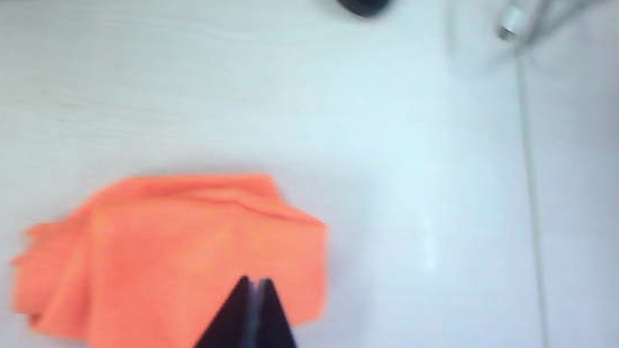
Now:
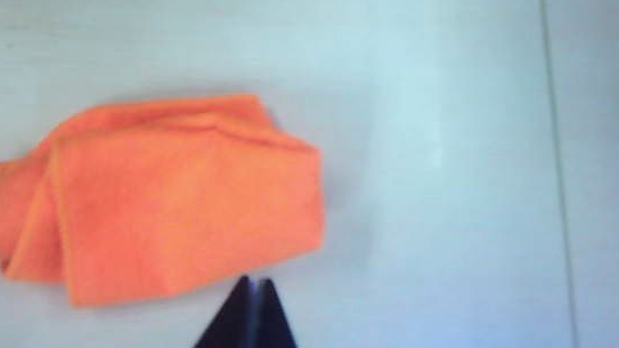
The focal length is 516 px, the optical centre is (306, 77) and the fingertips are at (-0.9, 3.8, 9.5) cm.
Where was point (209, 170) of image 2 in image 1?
[229, 239]
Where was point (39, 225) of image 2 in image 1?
[73, 282]
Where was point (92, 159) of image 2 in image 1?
[125, 224]
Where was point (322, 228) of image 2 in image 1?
[325, 296]
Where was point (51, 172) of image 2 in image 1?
[88, 234]
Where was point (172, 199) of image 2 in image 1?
[194, 263]
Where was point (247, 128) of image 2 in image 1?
[264, 203]
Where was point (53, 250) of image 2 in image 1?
[83, 306]
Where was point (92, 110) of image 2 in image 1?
[126, 181]
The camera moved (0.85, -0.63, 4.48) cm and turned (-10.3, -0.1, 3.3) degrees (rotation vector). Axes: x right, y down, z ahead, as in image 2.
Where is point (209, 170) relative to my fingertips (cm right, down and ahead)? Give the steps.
Same point in image 1: (229, 239)
Lens distortion: small
With the camera's turn undone = (229, 239) rotated by (10.3, 0.1, -3.3) degrees = (239, 145)
Parallax in x = 239 − 209 = 30 px
Pixels from centre = 239 − 306 = -67 px
Depth = (focal length × move right − pixels from centre × move ahead) / parallax = (516 × 0.85 − (-67) × 4.48) / 30 = (438.6 − (-300.16)) / 30 = 738.76 / 30 = 24.6 cm
Right of the camera = (x − centre x) × depth / focal length = (209 − 306) × 24.6 / 516 = -4.6 cm
Down from the camera = (y − centre y) × depth / focal length = (170 − 77) × 24.6 / 516 = 4.4 cm
From the fingertips = (right, down, depth) − fingertips = (-4.6, 4.4, 24.6) − (-0.9, 3.8, 9.5) = (-3.7, 0.6, 15.1) cm
Would the fingertips close on that exact spot? no
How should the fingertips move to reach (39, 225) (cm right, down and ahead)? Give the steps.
Same point in image 1: (73, 282)
Lens distortion: small
With the camera's turn undone = (73, 282) rotated by (10.3, 0.1, -3.3) degrees = (96, 193)
Parallax in x = 96 − 39 = 57 px
Pixels from centre = 96 − 306 = -210 px
Depth = (focal length × move right − pixels from centre × move ahead) / parallax = (516 × 0.85 − (-210) × 4.48) / 57 = (438.6 − (-940.8)) / 57 = 1379.4 / 57 = 24.2 cm
Right of the camera = (x − centre x) × depth / focal length = (39 − 306) × 24.2 / 516 = -12.5 cm
Down from the camera = (y − centre y) × depth / focal length = (225 − 77) × 24.2 / 516 = 6.9 cm
From the fingertips = (right, down, depth) − fingertips = (-12.5, 6.9, 24.2) − (-0.9, 3.8, 9.5) = (-11.6, 3.1, 14.7) cm
Would the fingertips close on that exact spot? no
